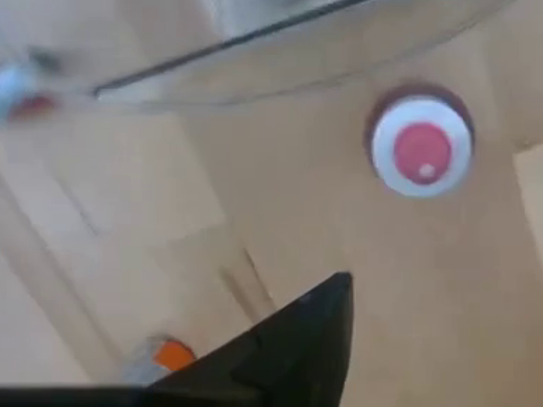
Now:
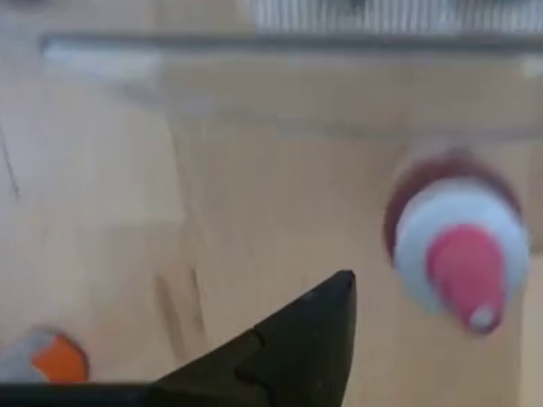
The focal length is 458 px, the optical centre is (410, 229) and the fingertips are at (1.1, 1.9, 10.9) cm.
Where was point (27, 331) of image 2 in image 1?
[144, 340]
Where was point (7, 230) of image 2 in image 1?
[100, 266]
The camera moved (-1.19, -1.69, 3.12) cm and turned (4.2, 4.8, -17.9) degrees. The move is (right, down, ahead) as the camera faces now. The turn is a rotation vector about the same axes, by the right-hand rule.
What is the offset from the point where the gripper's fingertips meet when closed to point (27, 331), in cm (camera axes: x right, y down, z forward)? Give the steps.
In image 1: (144, 340)
Lens distortion: small
With the camera's turn undone = (144, 340) rotated by (-4.2, -4.8, 17.9) degrees = (57, 283)
Parallax in y = 283 − 331 = -48 px
Pixels from centre = 283 − 229 = 54 px
Depth = (focal length × move down − pixels from centre × move ahead) / parallax = (458 × (-1.69) − 54 × 3.12) / (-48) = (-774.02 − 168.48) / (-48) = -942.5 / (-48) = 19.6 cm
Right of the camera ≈ -16.7 cm
Down from the camera ≈ 4.4 cm
From the fingertips = (right, down, depth) − fingertips = (-16.7, 4.4, 19.6) − (1.1, 1.9, 10.9) = (-17.8, 2.5, 8.7) cm
Is that point where the fingertips would close? no
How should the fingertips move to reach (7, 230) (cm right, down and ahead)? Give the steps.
In image 1: (100, 266)
Lens distortion: small
With the camera's turn undone = (100, 266) rotated by (-4.2, -4.8, 17.9) degrees = (39, 193)
Parallax in y = 193 − 230 = -37 px
Pixels from centre = 193 − 229 = -36 px
Depth = (focal length × move down − pixels from centre × move ahead) / parallax = (458 × (-1.69) − (-36) × 3.12) / (-37) = (-774.02 − (-112.32)) / (-37) = -661.7 / (-37) = 17.9 cm
Right of the camera ≈ -16.0 cm
Down from the camera ≈ 0.0 cm
From the fingertips = (right, down, depth) − fingertips = (-16.0, 0.0, 17.9) − (1.1, 1.9, 10.9) = (-17.1, -1.9, 7.0) cm
Is that point where the fingertips would close? no
